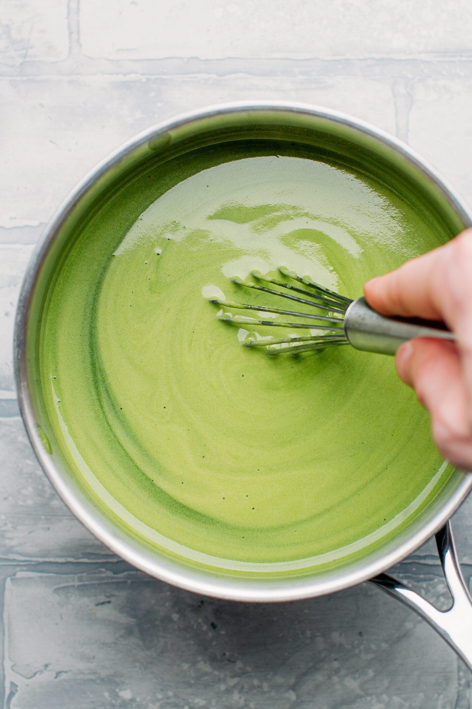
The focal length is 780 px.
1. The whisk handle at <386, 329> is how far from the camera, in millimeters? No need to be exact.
294
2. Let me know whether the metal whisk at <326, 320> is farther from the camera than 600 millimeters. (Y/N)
N.
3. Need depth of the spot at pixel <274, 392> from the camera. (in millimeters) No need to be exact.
369
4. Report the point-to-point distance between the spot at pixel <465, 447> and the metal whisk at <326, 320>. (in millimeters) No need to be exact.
111
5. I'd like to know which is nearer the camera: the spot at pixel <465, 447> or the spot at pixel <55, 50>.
spot at pixel <465, 447>
